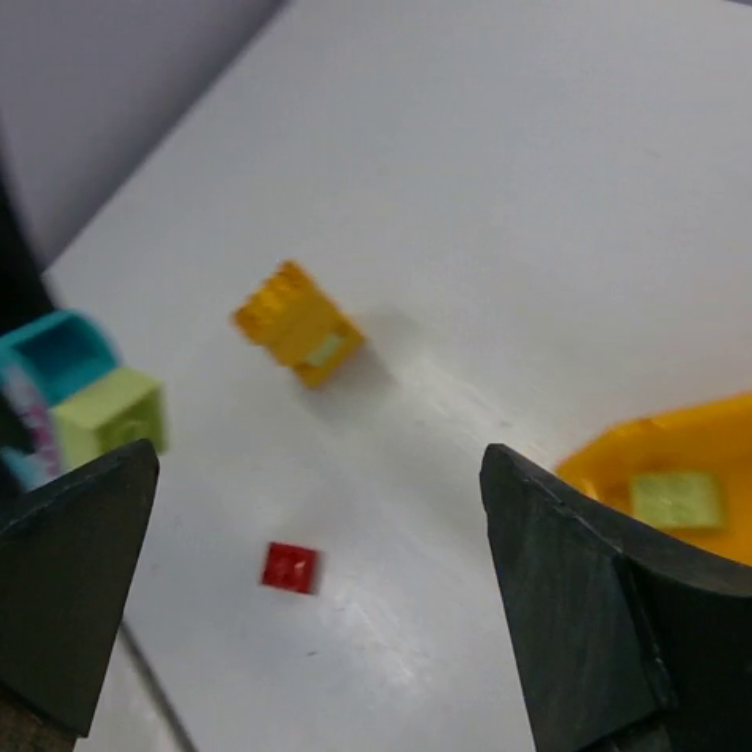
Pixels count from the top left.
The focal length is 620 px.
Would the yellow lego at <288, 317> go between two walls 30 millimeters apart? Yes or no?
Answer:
no
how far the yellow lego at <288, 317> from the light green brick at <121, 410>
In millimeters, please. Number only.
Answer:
246
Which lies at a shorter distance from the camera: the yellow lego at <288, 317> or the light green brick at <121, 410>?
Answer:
light green brick
